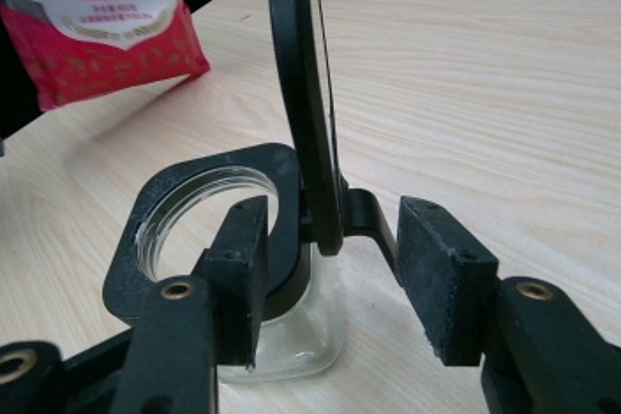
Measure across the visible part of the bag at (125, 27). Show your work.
True size: about 14.7 cm
Endpoints: (18, 51), (188, 13)
Apparent size = sqrt((188 - 18)^2 + (51 - 13)^2) = 174 px
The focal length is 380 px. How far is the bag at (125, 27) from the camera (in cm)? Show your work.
Depth = focal length * true size / apparent size = 380 * 14.7 / 174 = 32.1 cm
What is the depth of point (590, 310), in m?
0.16
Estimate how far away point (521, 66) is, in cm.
27.6
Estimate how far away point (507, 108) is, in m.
0.25
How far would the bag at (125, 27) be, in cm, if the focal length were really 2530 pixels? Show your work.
Depth = focal length * true size / apparent size = 2530 * 14.7 / 174 = 213.7 cm
